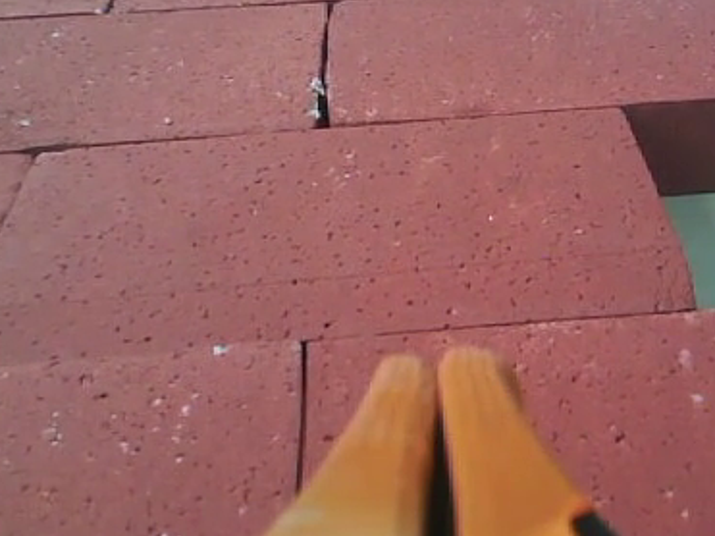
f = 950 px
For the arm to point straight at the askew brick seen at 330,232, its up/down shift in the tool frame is 65 millimetres down.
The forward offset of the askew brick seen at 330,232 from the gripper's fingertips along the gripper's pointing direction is 205 millimetres.
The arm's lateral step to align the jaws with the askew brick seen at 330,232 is 38 millimetres left.
